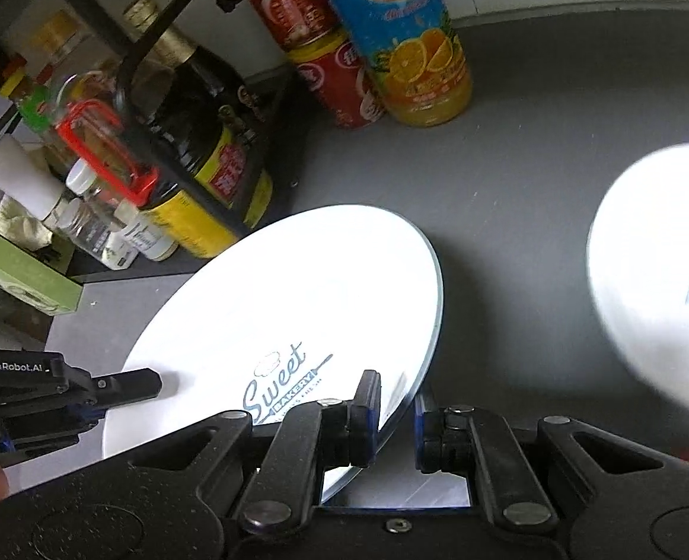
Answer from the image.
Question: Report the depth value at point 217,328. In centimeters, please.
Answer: 22.4 centimeters

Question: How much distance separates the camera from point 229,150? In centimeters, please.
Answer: 31.6 centimeters

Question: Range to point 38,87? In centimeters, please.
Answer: 31.2 centimeters

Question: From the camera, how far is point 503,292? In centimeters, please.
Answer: 26.1 centimeters

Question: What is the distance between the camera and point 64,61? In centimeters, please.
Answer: 22.5 centimeters

